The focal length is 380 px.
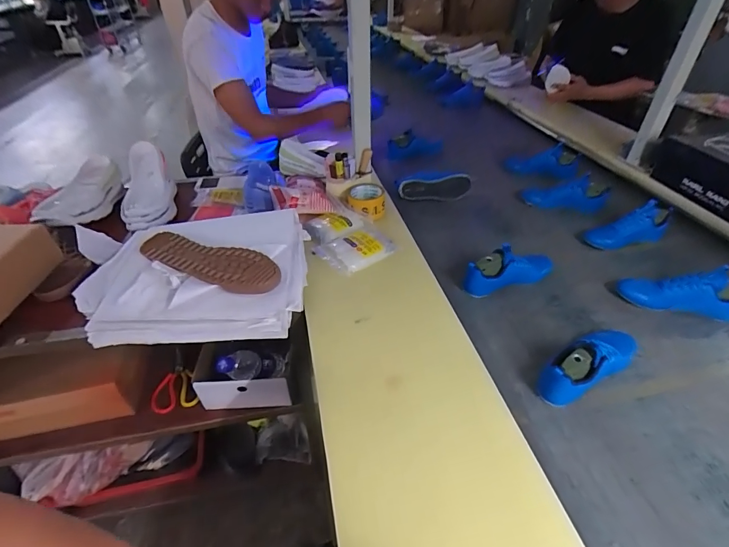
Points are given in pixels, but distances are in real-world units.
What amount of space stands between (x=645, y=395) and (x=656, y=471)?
139 mm

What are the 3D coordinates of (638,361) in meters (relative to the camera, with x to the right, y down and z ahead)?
(0.496, 0.159, 0.698)

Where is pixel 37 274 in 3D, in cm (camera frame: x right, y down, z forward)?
(-66.4, 0.2, 78.2)

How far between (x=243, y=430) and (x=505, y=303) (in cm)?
85.5

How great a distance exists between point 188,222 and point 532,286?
0.764 m

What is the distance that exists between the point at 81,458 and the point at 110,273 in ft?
1.733

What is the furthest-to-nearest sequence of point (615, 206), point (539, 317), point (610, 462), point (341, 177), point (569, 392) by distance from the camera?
1. point (615, 206)
2. point (341, 177)
3. point (539, 317)
4. point (569, 392)
5. point (610, 462)

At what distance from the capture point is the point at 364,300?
709 mm

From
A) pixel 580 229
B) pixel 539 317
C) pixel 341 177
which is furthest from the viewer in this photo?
pixel 580 229

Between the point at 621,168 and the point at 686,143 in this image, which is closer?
the point at 686,143

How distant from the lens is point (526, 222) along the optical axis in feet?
3.651

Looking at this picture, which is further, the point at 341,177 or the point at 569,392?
the point at 341,177

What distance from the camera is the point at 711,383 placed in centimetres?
67.3

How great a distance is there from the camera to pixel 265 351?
914 mm

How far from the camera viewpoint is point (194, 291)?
0.676m

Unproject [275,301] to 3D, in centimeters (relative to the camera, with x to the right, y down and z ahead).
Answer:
(-15.8, 4.9, 67.9)

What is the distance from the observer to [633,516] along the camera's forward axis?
50.1cm

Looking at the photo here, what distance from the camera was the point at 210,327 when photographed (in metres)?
0.645

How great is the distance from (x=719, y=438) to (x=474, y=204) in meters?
0.731

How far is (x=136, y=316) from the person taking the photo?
649 millimetres

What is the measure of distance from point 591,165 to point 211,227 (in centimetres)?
121.6

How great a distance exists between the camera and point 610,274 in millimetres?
911

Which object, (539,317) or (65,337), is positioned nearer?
(65,337)
